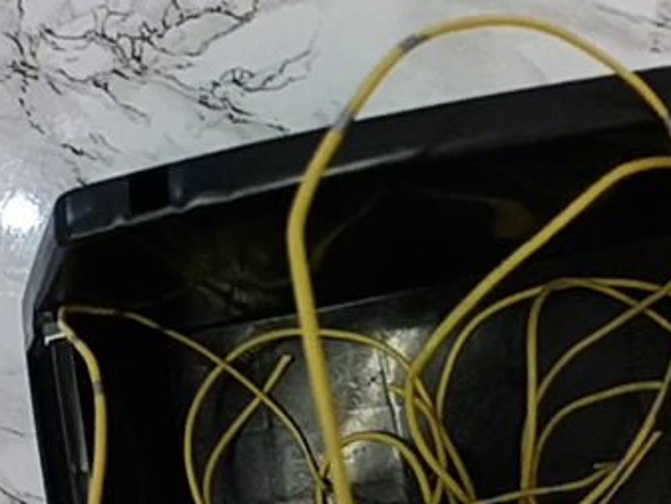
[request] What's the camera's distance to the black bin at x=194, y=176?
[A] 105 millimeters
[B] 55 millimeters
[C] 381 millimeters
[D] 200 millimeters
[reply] [A]
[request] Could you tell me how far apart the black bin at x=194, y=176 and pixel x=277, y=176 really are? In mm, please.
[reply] 13 millimeters
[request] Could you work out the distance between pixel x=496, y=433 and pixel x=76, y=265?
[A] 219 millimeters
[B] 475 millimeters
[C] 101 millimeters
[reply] [C]
